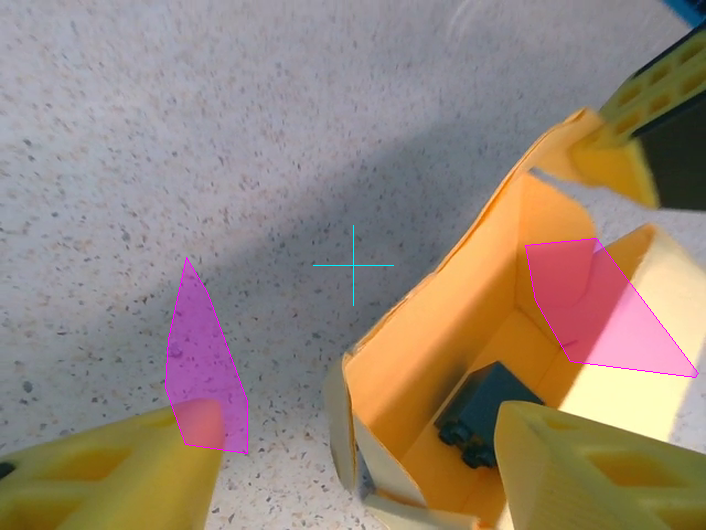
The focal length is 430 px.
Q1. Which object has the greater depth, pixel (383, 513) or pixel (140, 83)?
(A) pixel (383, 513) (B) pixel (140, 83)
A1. (B) pixel (140, 83)

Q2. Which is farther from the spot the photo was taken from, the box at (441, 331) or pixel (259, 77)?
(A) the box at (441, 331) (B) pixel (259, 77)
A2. (B) pixel (259, 77)

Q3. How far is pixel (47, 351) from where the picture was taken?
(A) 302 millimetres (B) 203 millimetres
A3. (B) 203 millimetres

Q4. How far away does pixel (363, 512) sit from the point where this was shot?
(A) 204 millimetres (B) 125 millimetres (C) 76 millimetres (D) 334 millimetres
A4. (A) 204 millimetres

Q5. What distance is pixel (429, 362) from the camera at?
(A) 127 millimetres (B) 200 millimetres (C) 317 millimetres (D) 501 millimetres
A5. (B) 200 millimetres

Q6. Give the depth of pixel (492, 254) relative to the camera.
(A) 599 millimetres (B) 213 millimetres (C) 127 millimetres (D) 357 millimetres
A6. (B) 213 millimetres

